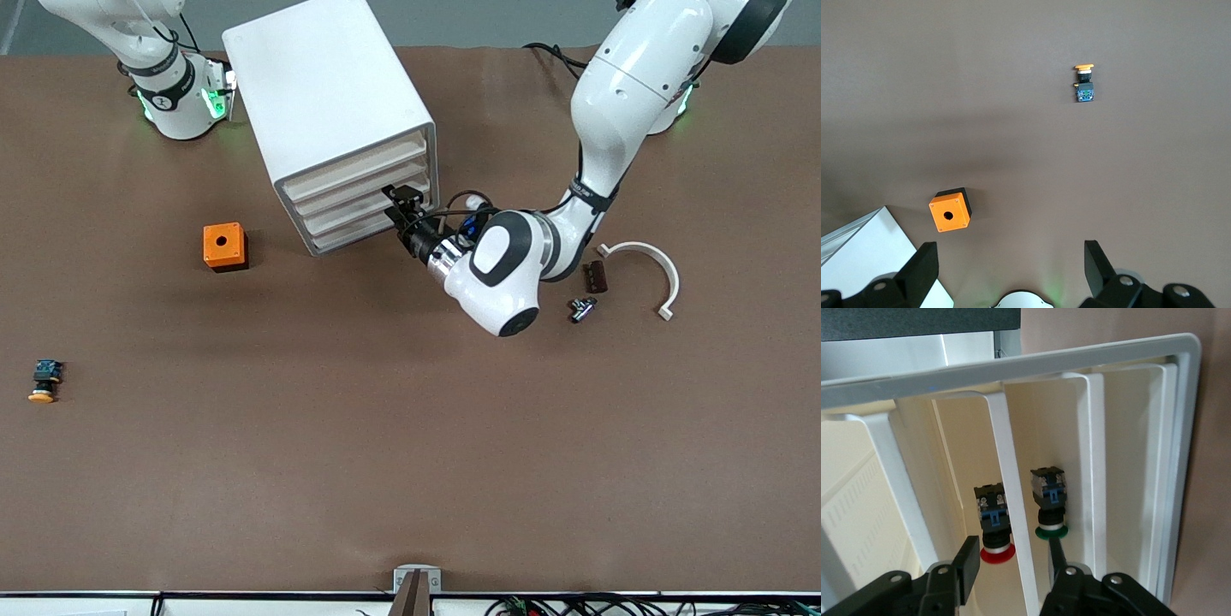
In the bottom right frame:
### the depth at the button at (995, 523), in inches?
9.3 inches.

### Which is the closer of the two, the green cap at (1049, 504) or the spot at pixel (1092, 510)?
The spot at pixel (1092, 510).

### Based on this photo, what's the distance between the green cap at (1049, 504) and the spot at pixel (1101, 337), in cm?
20.6 centimetres.

